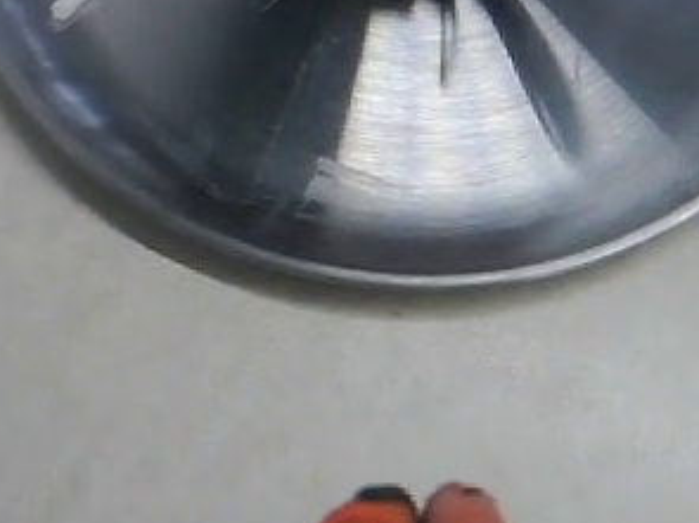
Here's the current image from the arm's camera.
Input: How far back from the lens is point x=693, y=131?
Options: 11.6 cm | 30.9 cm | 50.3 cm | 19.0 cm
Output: 30.9 cm
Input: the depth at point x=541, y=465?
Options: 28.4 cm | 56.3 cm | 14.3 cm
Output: 28.4 cm
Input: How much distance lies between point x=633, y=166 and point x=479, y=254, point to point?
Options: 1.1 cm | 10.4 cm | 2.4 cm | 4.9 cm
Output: 4.9 cm
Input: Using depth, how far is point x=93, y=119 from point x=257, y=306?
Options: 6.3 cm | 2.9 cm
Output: 6.3 cm
